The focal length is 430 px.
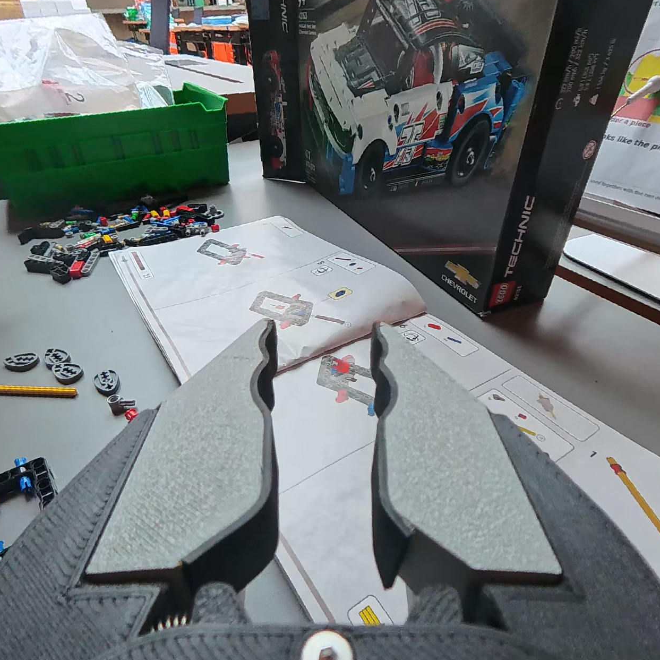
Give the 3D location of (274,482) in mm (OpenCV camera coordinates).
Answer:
(-10, 29, 77)

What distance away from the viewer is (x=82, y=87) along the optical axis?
0.580 meters

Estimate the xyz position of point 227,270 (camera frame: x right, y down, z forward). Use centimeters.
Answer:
(-9.8, -5.3, 41.1)

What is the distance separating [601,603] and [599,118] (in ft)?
1.010

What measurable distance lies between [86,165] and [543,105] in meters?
0.499

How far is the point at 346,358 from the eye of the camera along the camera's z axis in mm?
292

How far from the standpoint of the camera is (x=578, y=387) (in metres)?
0.274

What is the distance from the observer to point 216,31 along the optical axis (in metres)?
4.628

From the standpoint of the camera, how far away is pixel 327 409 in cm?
25.4

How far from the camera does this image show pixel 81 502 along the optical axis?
0.231ft

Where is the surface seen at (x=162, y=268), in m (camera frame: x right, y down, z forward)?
(-0.162, -0.056, 0.416)

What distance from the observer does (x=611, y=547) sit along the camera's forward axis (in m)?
0.065

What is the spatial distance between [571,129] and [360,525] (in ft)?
0.868

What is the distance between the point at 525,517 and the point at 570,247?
43.2 centimetres

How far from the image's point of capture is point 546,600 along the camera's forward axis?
57 mm

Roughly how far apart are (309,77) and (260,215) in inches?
6.67

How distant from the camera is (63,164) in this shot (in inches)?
20.41
